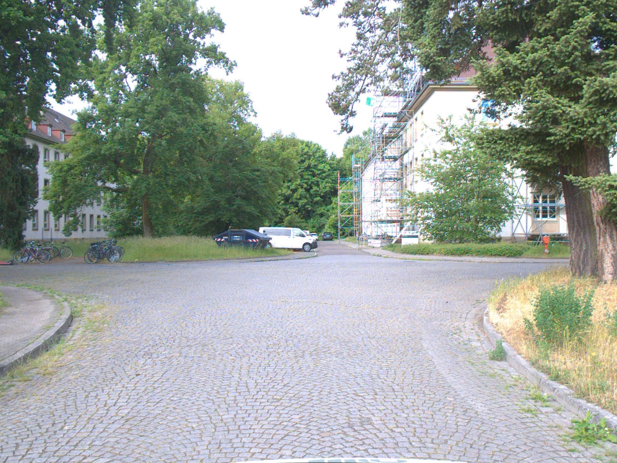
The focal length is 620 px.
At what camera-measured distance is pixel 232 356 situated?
25.9ft

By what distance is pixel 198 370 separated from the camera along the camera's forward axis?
7.21 m

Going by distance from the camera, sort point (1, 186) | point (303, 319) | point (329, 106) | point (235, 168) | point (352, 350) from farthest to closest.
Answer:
point (235, 168) > point (1, 186) > point (329, 106) > point (303, 319) > point (352, 350)

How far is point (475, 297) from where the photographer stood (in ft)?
49.7

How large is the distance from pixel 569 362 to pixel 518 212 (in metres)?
42.3

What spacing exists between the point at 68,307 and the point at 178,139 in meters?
42.0

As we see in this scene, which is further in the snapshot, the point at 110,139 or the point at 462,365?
the point at 110,139

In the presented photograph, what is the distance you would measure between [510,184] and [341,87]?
109 ft

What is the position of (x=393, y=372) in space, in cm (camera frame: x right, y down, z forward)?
(96, 151, 698)

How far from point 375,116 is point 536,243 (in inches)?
1023

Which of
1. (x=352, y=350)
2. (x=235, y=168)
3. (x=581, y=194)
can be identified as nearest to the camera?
(x=352, y=350)

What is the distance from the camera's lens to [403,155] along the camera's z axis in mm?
62122

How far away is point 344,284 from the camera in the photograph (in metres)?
17.9

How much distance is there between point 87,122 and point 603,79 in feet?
158

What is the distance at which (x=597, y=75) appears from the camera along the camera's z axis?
11513mm

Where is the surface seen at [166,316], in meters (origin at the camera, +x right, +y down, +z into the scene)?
(-2.63, 1.51, 11.65)

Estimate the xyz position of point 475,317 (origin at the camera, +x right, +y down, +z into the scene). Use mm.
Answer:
(3137, 1535, 11642)

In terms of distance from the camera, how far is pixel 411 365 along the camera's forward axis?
23.8ft

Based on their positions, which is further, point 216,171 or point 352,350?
point 216,171

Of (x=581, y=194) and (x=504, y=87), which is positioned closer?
(x=504, y=87)

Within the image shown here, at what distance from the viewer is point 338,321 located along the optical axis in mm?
10588

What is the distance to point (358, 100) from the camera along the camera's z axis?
16560 millimetres

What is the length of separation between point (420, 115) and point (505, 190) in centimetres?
1415
